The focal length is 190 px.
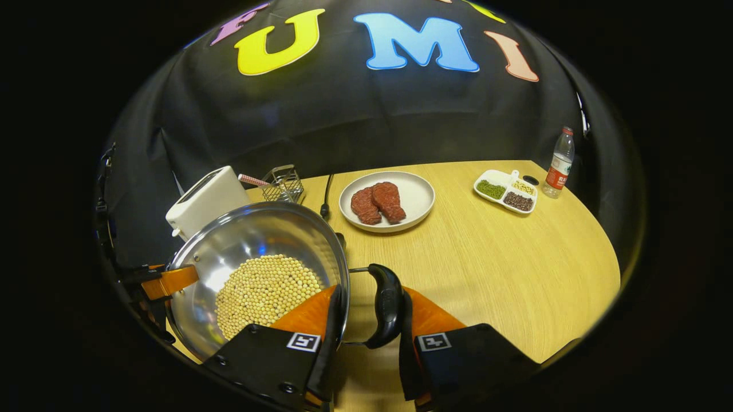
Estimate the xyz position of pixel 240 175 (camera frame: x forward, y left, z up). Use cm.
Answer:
(31.5, 26.8, 8.3)

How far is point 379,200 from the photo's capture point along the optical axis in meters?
0.38

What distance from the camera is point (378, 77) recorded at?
1.276ft

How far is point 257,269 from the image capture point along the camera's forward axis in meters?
0.20

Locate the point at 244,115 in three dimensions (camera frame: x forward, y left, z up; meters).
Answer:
(0.429, 0.407, 0.356)

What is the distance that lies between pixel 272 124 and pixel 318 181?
275mm

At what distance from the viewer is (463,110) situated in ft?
1.43

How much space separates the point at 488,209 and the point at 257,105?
2.382 ft

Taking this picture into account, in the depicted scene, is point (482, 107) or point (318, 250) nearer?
point (318, 250)

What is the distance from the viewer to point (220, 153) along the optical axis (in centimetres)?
48.2

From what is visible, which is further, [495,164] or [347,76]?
[495,164]

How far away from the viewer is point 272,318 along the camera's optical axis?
148 mm

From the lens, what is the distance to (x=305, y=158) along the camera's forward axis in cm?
56.8

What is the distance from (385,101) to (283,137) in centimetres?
34.2

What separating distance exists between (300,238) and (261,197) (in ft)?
1.32

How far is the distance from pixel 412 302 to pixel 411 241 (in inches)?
8.72

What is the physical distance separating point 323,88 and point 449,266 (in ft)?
1.91

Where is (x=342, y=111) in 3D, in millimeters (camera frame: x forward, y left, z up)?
(462, 75, 329)

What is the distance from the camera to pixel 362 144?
537 mm

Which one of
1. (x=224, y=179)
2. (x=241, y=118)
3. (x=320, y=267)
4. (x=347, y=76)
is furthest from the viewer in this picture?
(x=241, y=118)

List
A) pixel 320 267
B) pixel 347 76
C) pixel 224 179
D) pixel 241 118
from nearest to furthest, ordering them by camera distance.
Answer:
pixel 320 267
pixel 224 179
pixel 347 76
pixel 241 118

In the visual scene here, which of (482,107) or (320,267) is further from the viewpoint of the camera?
(482,107)

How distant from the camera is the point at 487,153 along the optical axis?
1.713 ft
